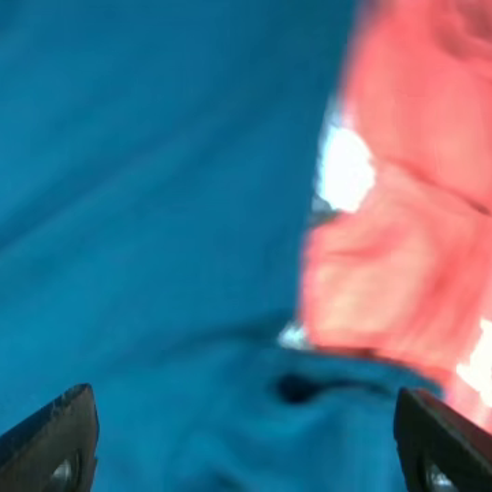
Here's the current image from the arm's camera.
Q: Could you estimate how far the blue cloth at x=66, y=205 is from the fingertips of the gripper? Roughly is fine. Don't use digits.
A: twenty-six centimetres
